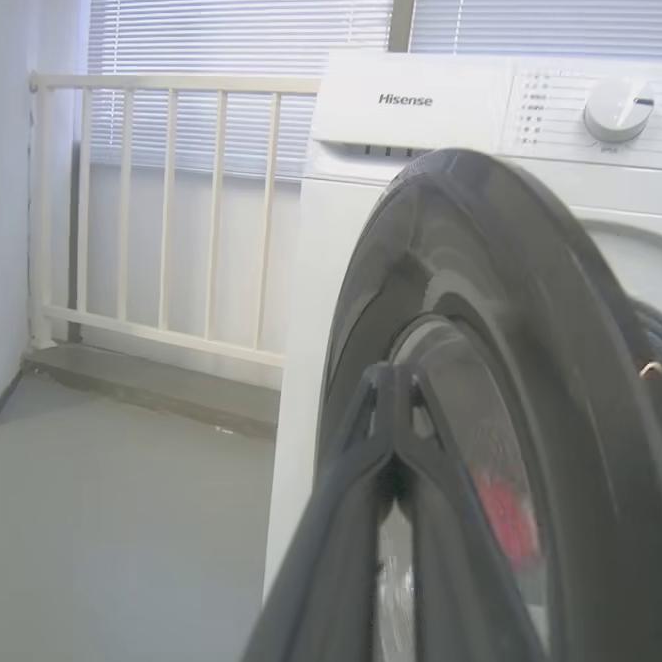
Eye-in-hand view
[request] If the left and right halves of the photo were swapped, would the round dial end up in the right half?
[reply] No.
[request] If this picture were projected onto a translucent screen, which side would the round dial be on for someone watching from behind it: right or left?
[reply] Left.
